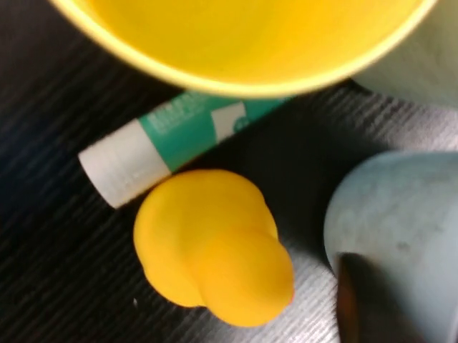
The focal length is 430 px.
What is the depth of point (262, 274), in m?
0.117
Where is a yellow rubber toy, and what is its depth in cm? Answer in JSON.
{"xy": [215, 246], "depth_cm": 12.0}
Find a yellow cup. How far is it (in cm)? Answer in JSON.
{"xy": [243, 43], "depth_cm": 13.9}
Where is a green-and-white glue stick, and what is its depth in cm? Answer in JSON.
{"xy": [179, 136], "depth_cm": 12.9}
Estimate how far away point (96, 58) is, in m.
0.143
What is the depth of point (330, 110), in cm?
16.2
